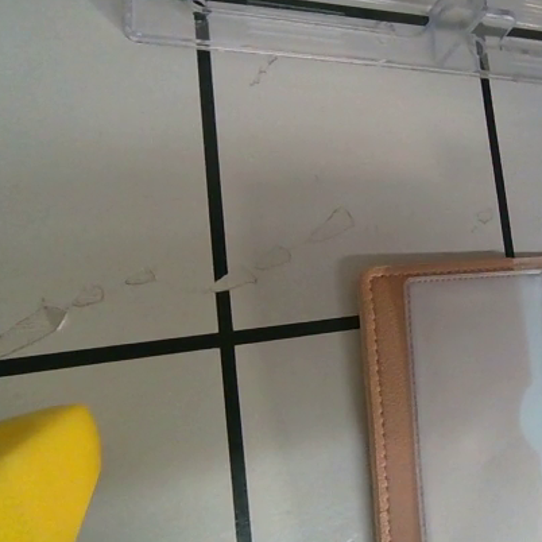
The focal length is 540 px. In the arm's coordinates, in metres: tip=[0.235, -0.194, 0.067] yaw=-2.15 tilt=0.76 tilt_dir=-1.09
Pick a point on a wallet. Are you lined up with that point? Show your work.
Wallet: pixel (511, 367)
Going straight down, the gripper lands at: (268, 398)
Error right in the image ≈ 0.078 m
Error up in the image ≈ 0.007 m
Image right, in the arm's axes = (cos(yaw), sin(yaw)) = (cos(-2.15), sin(-2.15)) = (-0.547, -0.837)
Image up, in the arm's axes = (-sin(yaw), cos(yaw)) = (0.837, -0.547)
Move = error right · image right + error up · image up = 0.078 · (-0.547, -0.837) + 0.007 · (0.837, -0.547) = (-0.037, -0.069) m
New position = tip + move = (0.235, -0.194) + (-0.037, -0.069) = (0.198, -0.263) m
Length of the move = √((-0.037)² + (-0.069)²) = 0.078 m
Lined up (within 0.02 m)? 0.078 ≥ 0.02, so no
